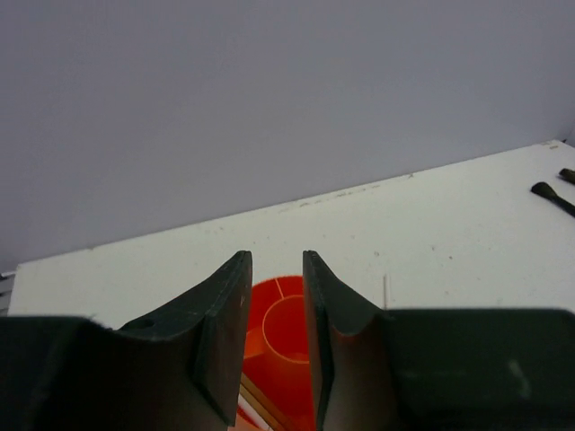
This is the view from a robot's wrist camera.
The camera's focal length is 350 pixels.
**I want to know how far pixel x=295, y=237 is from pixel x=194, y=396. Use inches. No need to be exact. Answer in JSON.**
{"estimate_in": 19}

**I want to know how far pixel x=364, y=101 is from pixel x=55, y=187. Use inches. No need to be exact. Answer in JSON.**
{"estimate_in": 18}

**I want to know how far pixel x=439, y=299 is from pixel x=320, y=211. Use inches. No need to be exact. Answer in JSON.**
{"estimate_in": 9}

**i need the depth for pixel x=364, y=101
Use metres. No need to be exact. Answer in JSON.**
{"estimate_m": 0.55}

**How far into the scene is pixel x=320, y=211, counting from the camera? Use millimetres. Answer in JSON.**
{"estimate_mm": 588}

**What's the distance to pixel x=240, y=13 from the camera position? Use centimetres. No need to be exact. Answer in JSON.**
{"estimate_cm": 41}

